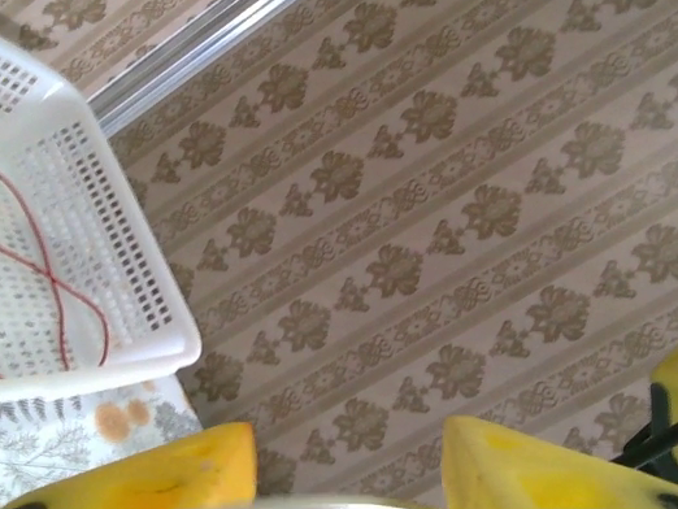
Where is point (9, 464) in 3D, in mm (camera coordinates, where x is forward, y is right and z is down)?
(365, -241, 154)

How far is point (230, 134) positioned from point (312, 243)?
18.8cm

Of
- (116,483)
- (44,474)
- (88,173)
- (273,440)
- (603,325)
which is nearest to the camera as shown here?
(116,483)

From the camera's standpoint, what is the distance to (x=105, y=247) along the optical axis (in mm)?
514

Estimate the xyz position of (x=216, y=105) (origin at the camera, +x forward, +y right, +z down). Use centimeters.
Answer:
(68.7, -16.7, -20.2)

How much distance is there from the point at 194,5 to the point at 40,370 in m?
0.471

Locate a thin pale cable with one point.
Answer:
[361, 507]

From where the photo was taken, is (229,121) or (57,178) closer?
(57,178)

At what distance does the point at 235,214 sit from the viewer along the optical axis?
67.2 cm

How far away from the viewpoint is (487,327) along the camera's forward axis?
594 mm

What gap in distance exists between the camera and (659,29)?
1.871ft

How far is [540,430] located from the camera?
0.575 meters

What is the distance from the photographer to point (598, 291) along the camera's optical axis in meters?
0.570

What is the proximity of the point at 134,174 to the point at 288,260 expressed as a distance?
0.259m

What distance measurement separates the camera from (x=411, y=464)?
60.4 centimetres

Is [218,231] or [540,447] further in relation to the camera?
[218,231]

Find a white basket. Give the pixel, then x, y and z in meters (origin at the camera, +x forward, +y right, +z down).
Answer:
(142,273), at (0.505, -0.197, 0.019)

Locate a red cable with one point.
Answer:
(56, 290)

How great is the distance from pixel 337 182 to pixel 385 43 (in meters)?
0.186

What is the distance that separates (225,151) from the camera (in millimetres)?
680
